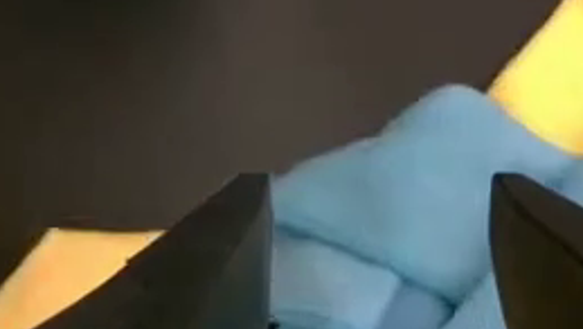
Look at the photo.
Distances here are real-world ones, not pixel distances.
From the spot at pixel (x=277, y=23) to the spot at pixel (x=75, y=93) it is 0.09 metres.
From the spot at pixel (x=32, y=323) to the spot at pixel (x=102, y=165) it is 0.07 metres.
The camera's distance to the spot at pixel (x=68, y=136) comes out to 0.29 metres.
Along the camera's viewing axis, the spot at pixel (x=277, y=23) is 0.32 metres out.
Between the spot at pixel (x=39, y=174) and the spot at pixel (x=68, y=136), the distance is 0.02 metres.
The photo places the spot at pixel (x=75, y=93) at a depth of 0.30 metres.
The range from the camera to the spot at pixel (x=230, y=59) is 0.31 metres.
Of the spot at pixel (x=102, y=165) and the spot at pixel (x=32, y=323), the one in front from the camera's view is the spot at pixel (x=32, y=323).
